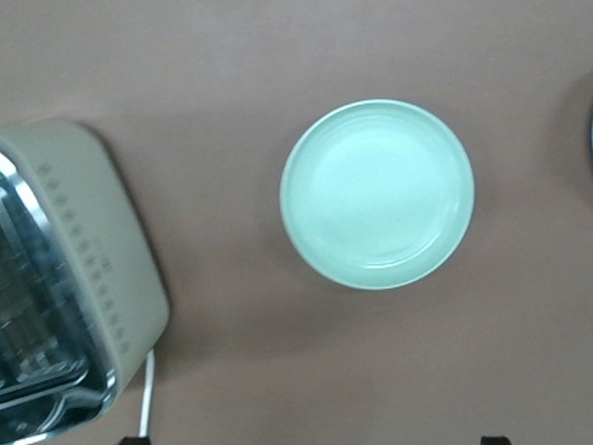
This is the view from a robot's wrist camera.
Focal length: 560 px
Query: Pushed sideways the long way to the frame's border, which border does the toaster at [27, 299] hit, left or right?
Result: right
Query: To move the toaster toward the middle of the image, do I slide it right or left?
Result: right
